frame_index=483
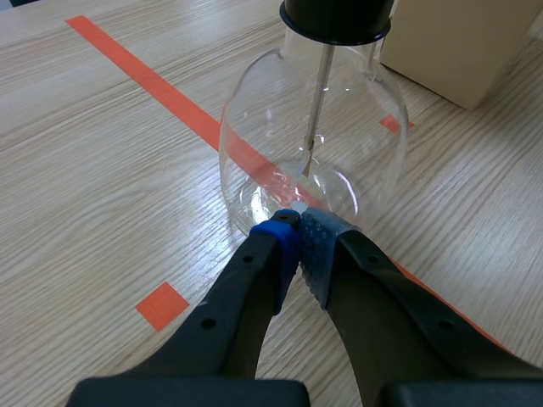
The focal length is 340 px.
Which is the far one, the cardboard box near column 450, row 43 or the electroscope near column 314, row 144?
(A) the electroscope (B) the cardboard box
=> (B) the cardboard box
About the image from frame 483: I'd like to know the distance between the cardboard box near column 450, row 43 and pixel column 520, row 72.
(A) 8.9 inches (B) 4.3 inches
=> (B) 4.3 inches
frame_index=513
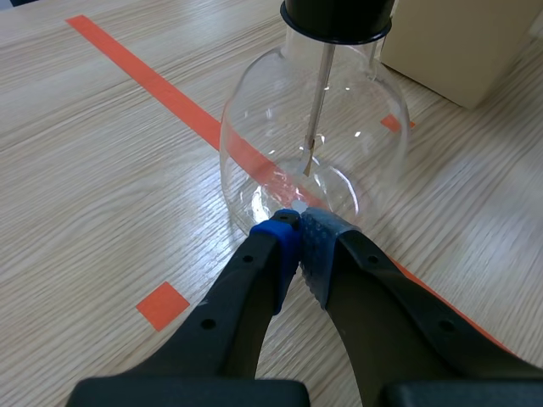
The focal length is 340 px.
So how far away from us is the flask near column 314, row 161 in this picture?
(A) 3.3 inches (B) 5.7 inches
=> (B) 5.7 inches
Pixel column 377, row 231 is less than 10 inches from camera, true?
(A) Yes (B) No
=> (A) Yes
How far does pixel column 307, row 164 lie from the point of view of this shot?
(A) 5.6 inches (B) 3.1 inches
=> (A) 5.6 inches
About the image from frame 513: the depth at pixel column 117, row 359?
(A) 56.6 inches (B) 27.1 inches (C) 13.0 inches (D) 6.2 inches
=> (D) 6.2 inches
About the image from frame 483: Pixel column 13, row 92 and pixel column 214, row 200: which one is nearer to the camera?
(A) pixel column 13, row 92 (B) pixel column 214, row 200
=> (B) pixel column 214, row 200
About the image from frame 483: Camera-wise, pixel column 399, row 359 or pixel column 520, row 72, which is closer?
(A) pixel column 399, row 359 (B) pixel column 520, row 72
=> (A) pixel column 399, row 359
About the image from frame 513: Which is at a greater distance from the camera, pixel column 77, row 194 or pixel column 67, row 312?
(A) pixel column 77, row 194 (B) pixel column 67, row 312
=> (A) pixel column 77, row 194
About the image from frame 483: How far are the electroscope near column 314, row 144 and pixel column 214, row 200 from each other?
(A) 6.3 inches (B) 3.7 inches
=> (B) 3.7 inches
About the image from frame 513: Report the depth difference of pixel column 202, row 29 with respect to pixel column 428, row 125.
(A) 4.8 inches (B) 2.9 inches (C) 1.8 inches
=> (B) 2.9 inches
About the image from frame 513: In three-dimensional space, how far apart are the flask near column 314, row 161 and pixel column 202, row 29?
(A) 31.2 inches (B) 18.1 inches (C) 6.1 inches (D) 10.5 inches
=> (D) 10.5 inches
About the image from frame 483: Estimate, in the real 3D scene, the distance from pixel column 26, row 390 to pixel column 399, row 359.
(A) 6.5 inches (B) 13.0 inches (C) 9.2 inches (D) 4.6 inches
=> (A) 6.5 inches
